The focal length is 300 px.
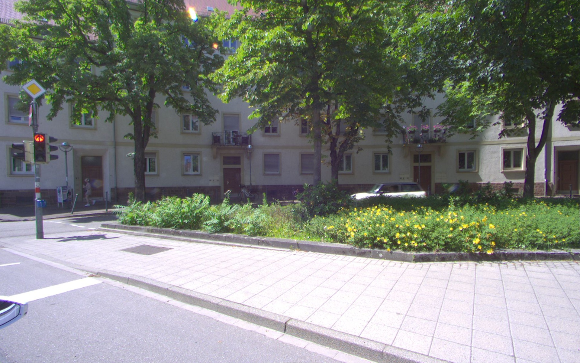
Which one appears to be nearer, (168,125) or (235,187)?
(168,125)

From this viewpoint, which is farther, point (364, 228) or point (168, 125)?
point (168, 125)

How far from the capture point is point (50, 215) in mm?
14870

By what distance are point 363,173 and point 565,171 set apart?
14109 millimetres

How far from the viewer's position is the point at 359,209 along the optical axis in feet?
24.1

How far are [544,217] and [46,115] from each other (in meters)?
24.4

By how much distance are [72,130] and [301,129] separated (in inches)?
630

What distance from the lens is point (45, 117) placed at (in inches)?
730

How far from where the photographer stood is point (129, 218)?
9656 mm

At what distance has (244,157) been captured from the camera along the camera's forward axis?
23.6 m

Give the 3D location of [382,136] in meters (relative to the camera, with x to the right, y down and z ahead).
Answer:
(7.52, -3.95, 24.08)

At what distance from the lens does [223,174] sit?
23352mm

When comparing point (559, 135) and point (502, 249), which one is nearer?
point (502, 249)

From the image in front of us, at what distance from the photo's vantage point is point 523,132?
19016mm

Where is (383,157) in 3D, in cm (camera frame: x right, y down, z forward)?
(775, -238, 2476)

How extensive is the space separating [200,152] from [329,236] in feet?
61.2

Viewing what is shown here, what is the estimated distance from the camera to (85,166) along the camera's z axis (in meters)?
20.3

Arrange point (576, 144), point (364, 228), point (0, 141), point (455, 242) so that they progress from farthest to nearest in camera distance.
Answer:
point (576, 144) > point (0, 141) > point (364, 228) > point (455, 242)

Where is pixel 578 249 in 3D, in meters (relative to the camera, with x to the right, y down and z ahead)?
(4.67, 0.96, 4.81)

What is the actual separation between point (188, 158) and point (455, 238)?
21176mm

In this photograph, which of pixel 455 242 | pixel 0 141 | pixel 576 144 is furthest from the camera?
pixel 576 144

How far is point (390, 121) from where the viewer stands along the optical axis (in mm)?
20468

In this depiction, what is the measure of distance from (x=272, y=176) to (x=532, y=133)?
17267 mm
